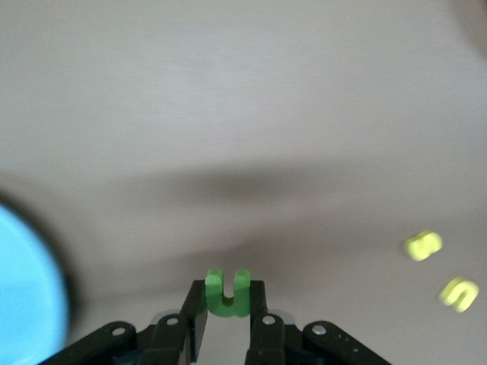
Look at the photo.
> Can you estimate how wide the smaller yellow letter at pixel 459,294 actually is?
26 millimeters
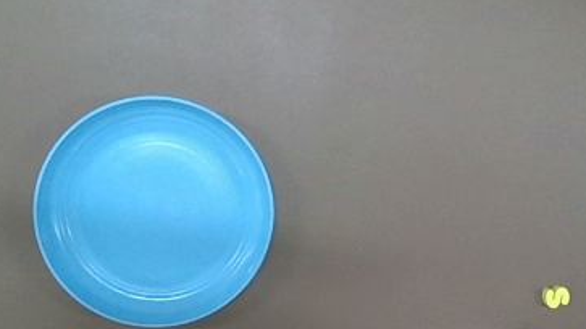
> Can you estimate how wide the blue plate actually is?
198 millimeters
